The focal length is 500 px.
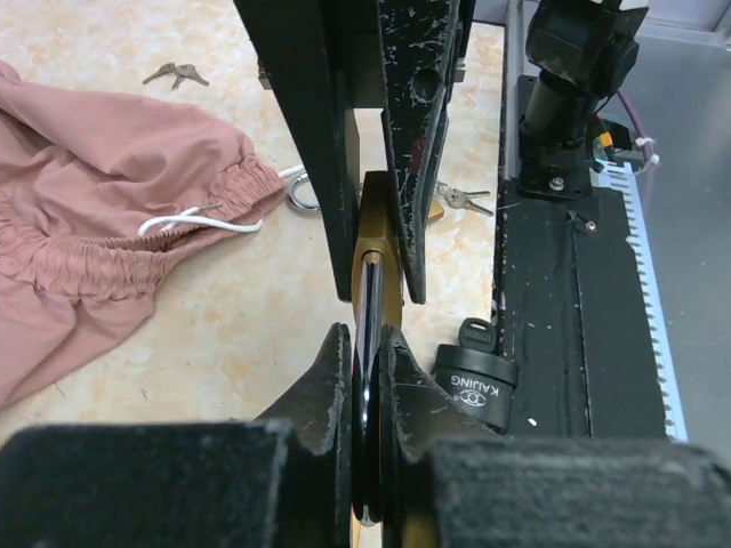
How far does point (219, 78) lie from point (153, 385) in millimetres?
367

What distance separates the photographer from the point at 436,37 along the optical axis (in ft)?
0.40

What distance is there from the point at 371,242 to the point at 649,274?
350mm

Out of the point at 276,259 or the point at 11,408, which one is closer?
the point at 11,408

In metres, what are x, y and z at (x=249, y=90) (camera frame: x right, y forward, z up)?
(-0.128, 0.542, 0.202)

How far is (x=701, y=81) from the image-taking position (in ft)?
1.96

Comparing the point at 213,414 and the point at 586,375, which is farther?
the point at 586,375

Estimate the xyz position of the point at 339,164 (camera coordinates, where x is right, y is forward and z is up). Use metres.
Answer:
(-0.008, 0.147, 0.032)

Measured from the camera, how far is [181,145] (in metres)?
0.40

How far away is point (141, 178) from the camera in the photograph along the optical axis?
410 millimetres

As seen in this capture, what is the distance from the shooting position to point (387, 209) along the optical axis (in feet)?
0.52

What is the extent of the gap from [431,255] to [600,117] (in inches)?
11.42

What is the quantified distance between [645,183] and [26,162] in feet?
1.86

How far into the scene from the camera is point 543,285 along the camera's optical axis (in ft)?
1.32

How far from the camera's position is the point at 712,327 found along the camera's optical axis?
382 millimetres

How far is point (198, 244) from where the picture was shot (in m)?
0.37

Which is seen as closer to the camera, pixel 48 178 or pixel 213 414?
pixel 213 414
